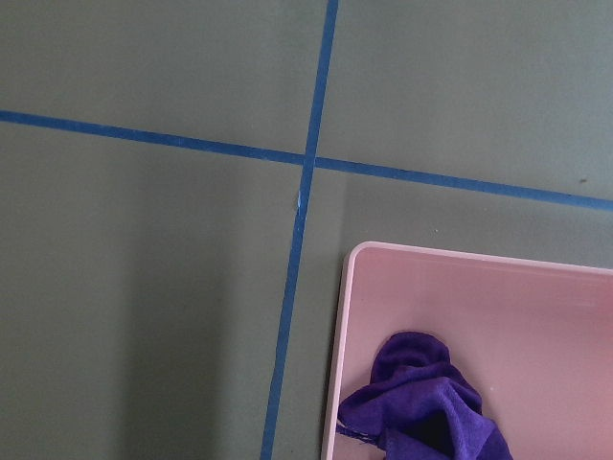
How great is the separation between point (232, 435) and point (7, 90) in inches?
14.72

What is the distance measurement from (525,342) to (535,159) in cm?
17.0

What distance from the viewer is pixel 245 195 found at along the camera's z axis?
0.406m

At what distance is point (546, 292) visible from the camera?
0.409 meters

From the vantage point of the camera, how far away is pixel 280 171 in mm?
407

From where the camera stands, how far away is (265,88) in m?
0.408

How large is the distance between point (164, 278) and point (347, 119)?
222 mm

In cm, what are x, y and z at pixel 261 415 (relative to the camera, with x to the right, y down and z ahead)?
(-4.2, 17.0, 40.3)

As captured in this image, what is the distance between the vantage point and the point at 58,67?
402 millimetres

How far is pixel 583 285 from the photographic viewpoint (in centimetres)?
41.0

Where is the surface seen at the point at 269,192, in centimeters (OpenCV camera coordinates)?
(-3.5, -3.3, 40.6)

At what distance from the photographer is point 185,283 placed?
402mm

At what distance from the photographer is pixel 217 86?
0.407m

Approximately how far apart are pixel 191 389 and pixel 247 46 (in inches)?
12.50

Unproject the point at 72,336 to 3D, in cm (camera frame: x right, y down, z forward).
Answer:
(-21.1, 9.7, 39.7)

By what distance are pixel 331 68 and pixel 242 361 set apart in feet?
0.924

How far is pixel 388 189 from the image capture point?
1.345 feet

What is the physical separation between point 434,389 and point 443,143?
21.8cm
